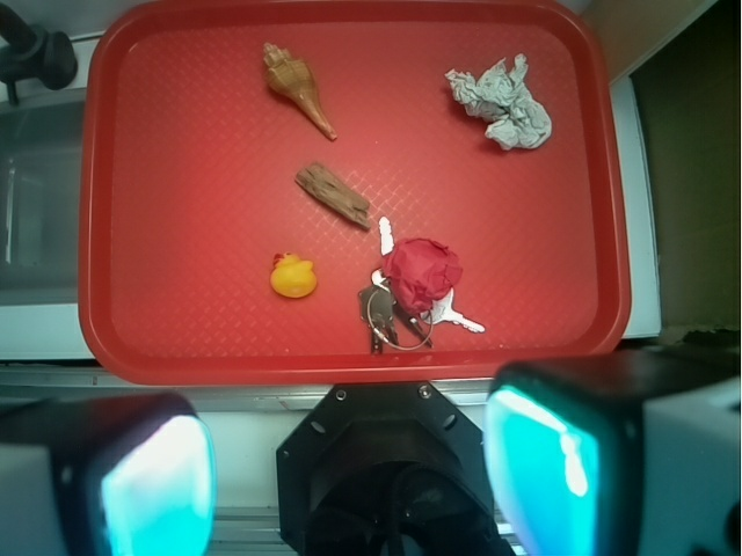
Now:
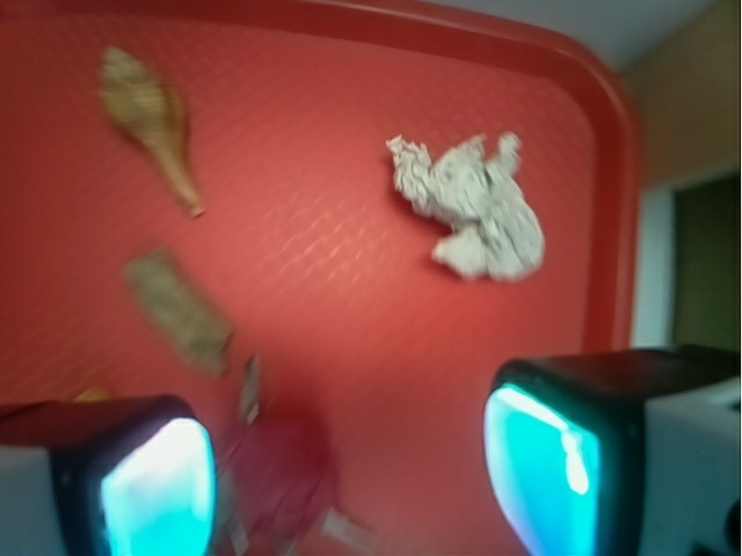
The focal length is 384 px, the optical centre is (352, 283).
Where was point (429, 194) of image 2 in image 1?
[478, 97]
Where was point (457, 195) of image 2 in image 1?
[495, 93]
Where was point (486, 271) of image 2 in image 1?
[518, 140]
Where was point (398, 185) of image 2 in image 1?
[457, 97]
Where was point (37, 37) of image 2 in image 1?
[202, 43]
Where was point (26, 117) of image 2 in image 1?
[209, 94]
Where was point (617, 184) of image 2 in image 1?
[591, 82]
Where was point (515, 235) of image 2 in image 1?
[533, 117]
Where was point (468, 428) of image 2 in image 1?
[526, 248]
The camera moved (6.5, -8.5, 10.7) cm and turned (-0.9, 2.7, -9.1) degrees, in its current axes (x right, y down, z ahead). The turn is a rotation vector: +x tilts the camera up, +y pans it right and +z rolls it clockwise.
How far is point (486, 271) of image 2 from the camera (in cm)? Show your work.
Same point in image 1: (518, 140)
Lens distortion: small
With the camera's turn undone = (518, 140) rotated by (0.9, -2.7, 9.1) degrees = (518, 162)
Disparity in y = 162 - 271 = -109 px
Pixels from centre = 162 - 283 = -121 px
Depth = (focal length * move down - pixels from centre * move ahead) / disparity = (384 * (-8.5) - (-121) * 10.7) / (-109) = (-3264 - (-1294.7)) / (-109) = -1969.3 / (-109) = 18.1 cm
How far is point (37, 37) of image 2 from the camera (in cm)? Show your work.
Same point in image 1: (202, 43)
Lens distortion: too large to triangulate
Estimated depth ≈ 17.7 cm
